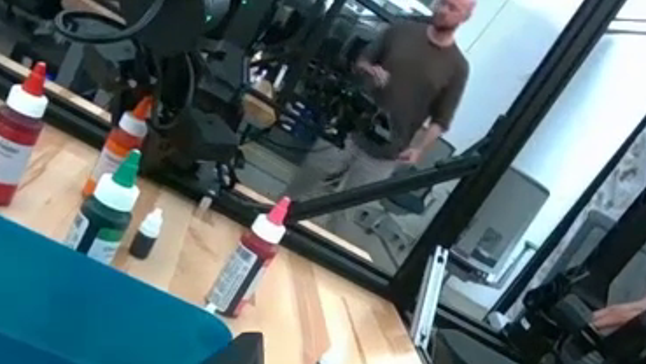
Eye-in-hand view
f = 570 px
Suppose something hits the orange-topped bottle seen at (128, 133) on the side next to the red bottle seen at (14, 126). Does the orange-topped bottle seen at (128, 133) move right or left in the image?
Answer:
right
If I widen the canvas only on the side opposite where the orange-topped bottle seen at (128, 133) lies relative to the gripper, do I extend the right or left edge?
Answer:
right
With 12 o'clock as straight ahead, which is closer to the direction of the red bottle seen at (14, 126) for a viewer at the camera looking where it looks: 3 o'clock or 9 o'clock?
Answer:
9 o'clock
